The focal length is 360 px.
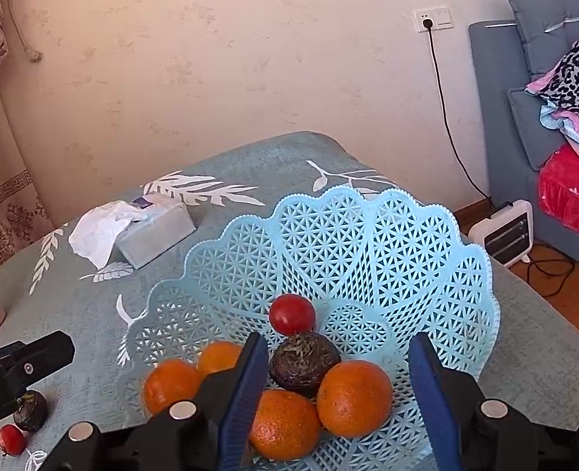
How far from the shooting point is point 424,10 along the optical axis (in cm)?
108.2

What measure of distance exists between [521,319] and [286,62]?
3.618ft

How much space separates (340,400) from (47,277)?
51.8 centimetres

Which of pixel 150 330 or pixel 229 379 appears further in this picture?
pixel 150 330

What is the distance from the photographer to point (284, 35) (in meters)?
1.039

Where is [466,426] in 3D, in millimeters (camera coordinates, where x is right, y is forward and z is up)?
(39, 66, -43)

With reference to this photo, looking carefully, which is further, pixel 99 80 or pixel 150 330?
pixel 99 80

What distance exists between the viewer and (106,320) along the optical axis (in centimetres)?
32.6

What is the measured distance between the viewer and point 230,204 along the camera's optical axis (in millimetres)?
458

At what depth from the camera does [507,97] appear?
113.5 centimetres

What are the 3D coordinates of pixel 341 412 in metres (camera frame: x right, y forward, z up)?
(0.022, 0.145, -0.079)

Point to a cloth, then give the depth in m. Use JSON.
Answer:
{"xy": [88, 390], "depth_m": 0.249}

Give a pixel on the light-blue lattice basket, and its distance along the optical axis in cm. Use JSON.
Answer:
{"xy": [433, 244], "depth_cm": 19.6}

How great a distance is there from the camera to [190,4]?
93.1cm

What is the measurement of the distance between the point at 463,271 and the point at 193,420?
0.486 feet

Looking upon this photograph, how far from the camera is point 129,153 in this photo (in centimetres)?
107.1

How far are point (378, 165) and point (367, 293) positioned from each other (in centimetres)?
113.7

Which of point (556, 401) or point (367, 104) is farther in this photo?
point (367, 104)

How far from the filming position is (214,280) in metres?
0.261
